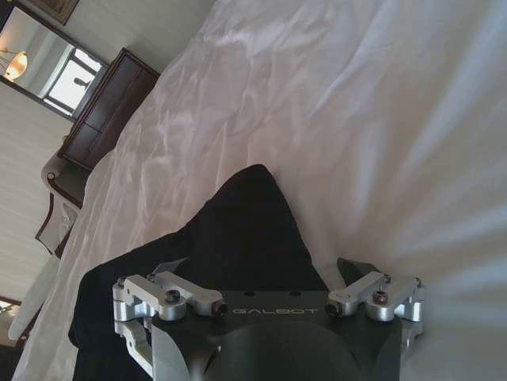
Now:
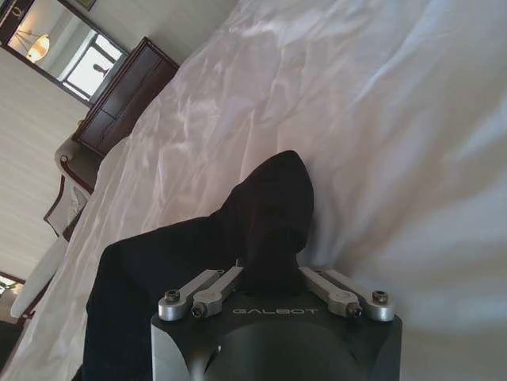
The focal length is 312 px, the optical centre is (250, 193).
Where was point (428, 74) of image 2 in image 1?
[376, 85]
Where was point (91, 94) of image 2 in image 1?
[74, 108]
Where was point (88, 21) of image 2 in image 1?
[64, 36]
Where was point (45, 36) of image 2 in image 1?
[22, 53]
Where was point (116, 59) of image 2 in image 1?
[97, 71]
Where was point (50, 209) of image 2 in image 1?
[41, 227]
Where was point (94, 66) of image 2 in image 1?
[75, 80]
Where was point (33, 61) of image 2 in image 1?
[12, 79]
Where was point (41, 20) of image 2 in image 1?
[17, 37]
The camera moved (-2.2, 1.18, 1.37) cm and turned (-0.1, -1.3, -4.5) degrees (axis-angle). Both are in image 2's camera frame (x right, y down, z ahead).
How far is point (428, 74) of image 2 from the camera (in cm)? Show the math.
Match in image 1: (376, 85)
Lens distortion: small
With the camera's turn undone = (376, 85) rotated by (0.1, 1.3, 4.5) degrees = (393, 94)
Disparity in x = 393 − 428 = -35 px
Pixels from centre = 393 − 250 = 143 px
Depth = (focal length × move right − pixels from centre × move ahead) ÷ disparity = (312 × (-2.2) − 143 × 1.37) ÷ (-35) = (-686.4 − 195.91) ÷ (-35) = -882.31 ÷ (-35) = 25.2 cm
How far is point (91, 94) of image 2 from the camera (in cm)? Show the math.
Match in image 1: (74, 108)
Lens distortion: small
With the camera's turn undone = (74, 108) rotated by (0.1, 1.3, 4.5) degrees = (90, 95)
Disparity in x = 90 − 91 = -1 px, too small to triangulate
Depth by eye ≈ 314.3 cm
